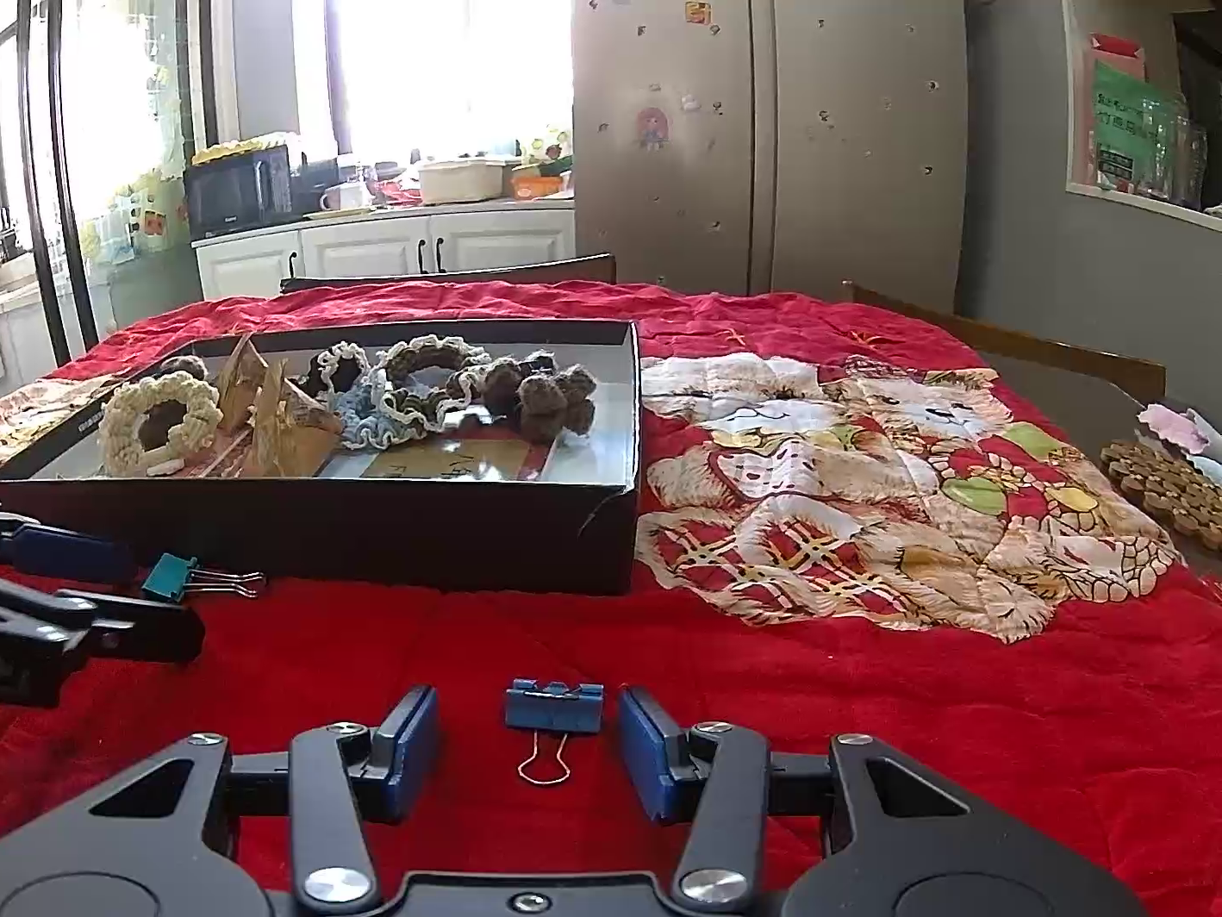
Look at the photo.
[INFO] depth reading for the box: 21.3cm
[INFO] depth reading for the bear patchwork panel: 27.6cm
[INFO] depth reading for the blue binder clip: 16.7cm
[INFO] depth reading for the red tablecloth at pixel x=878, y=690: 16.8cm
[INFO] width of the blue binder clip: 1.4cm
[INFO] the blue binder clip real-world length: 2.7cm
